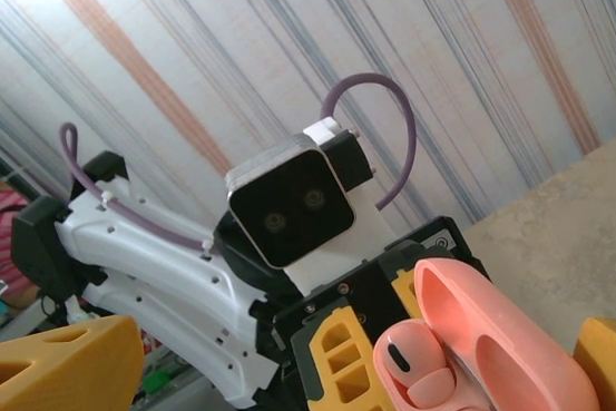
Which side of the image centre is crowded by the pink charging case located at (514, 375), left or right? right
Does dragging the earbud located at (414, 359) leftward take it away from the middle of the image? no
